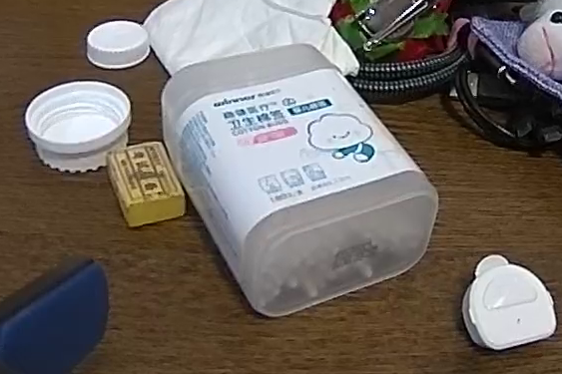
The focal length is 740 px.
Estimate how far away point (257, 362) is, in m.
0.209
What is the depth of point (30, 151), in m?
0.279
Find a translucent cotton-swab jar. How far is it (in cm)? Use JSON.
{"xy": [296, 170], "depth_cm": 21.9}
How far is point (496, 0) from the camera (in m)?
0.343
